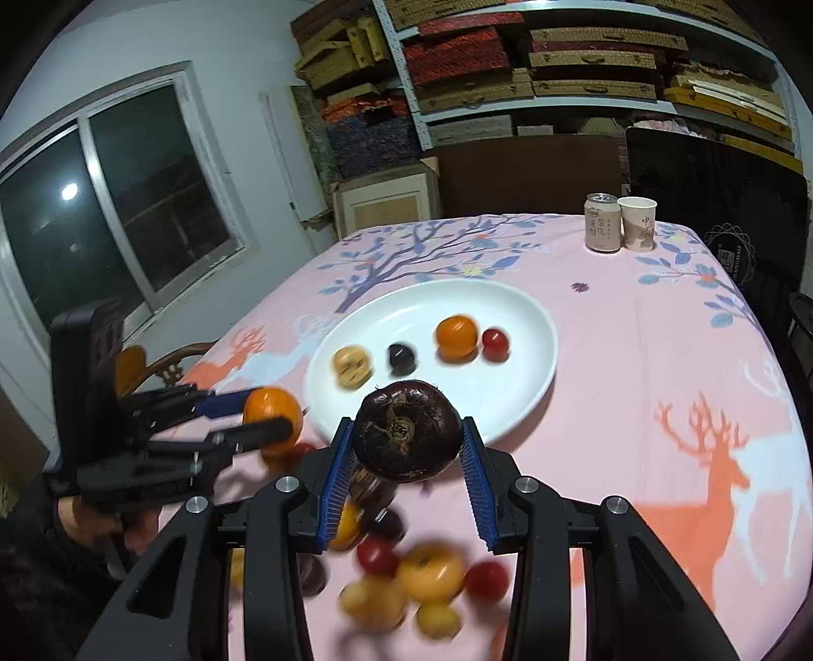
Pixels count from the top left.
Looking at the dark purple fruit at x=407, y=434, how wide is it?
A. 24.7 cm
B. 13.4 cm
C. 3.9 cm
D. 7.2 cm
C

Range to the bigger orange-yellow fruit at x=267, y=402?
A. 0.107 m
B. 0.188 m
B

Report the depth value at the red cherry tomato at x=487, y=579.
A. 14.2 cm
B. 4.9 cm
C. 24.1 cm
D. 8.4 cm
A

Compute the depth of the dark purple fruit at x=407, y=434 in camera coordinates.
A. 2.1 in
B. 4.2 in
B

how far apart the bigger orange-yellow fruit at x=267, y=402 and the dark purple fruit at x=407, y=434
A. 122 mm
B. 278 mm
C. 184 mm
A

